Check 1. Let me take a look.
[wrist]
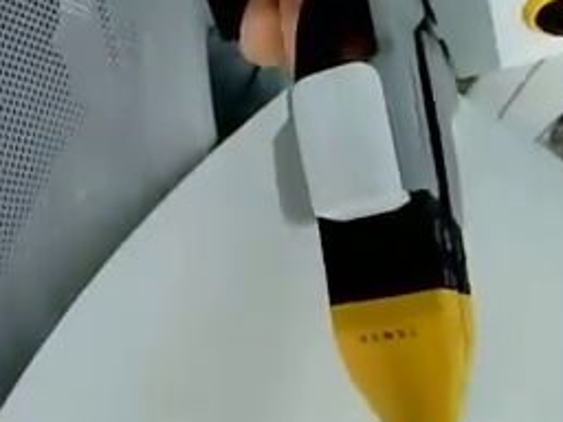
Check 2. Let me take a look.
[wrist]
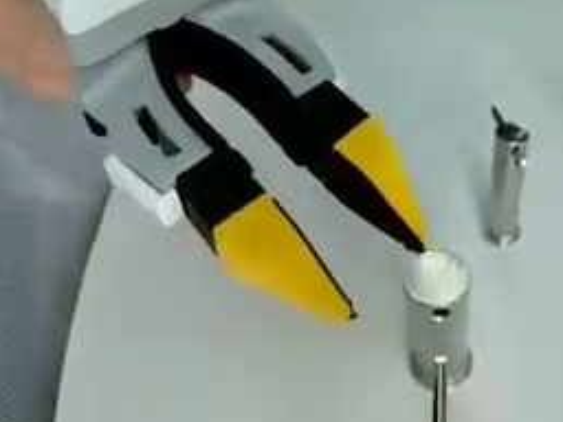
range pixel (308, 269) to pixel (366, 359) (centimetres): 6.8
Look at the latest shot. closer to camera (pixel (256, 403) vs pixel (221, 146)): pixel (221, 146)
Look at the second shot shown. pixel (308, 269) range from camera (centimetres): 13.6
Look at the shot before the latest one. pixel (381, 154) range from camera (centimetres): 8.5
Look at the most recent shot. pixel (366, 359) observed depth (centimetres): 18.2
